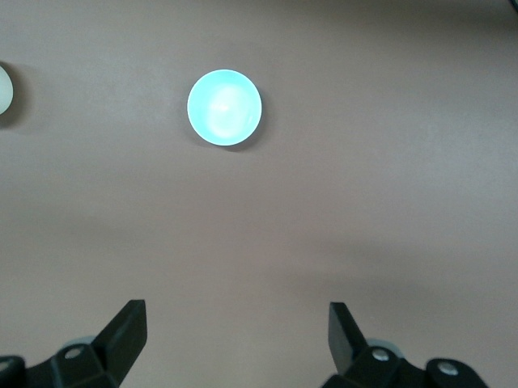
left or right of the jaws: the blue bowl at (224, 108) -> left
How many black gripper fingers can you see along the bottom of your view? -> Two
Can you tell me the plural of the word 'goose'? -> Geese
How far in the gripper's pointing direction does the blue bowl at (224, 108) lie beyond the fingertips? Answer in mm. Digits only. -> 389
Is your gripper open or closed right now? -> Open
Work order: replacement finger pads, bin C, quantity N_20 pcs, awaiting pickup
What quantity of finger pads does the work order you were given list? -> N_20 pcs
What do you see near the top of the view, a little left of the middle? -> It is a round, pale turquoise object that looks like a small bowl or cup.
